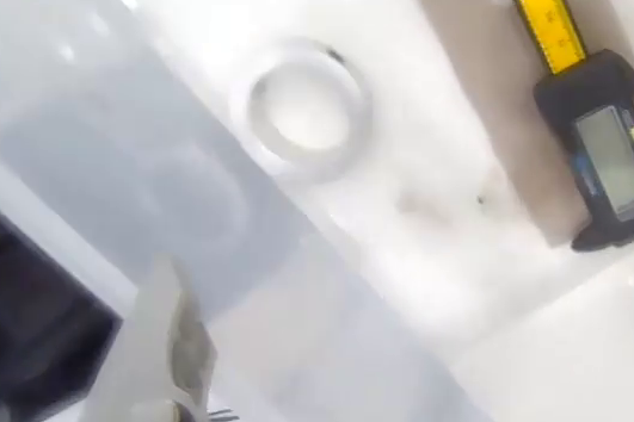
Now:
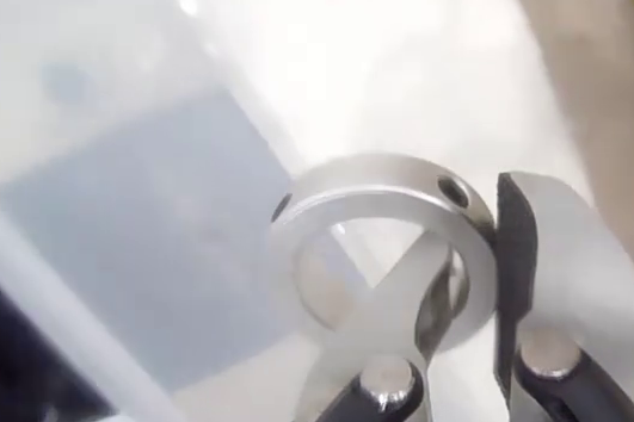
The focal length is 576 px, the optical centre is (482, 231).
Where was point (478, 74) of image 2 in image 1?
out of view
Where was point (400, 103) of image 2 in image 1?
out of view
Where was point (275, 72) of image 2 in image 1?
out of view
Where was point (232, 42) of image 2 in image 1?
out of view
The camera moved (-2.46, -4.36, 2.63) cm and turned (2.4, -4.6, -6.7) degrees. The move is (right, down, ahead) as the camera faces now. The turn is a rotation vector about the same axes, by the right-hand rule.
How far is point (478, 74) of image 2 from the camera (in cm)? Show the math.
Match in image 1: out of view, so can't triangulate
Depth by eye ≈ 17.3 cm
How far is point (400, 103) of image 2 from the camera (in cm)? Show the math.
Match in image 1: out of view, so can't triangulate
Depth by eye ≈ 18.0 cm
